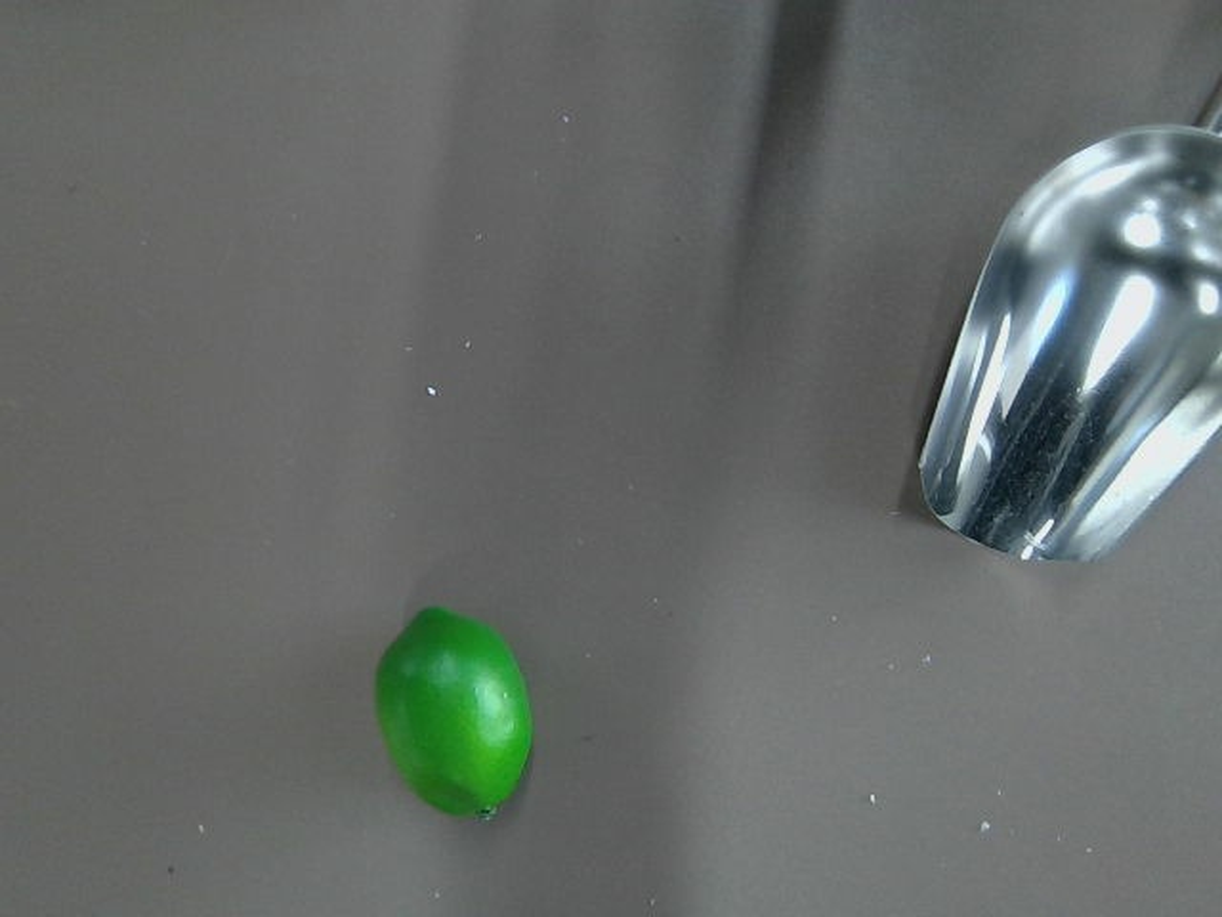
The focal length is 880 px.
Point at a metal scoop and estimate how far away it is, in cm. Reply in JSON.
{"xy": [1079, 402], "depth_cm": 29.8}
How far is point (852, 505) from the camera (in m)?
0.33
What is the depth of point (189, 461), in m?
0.36
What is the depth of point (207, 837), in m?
0.35
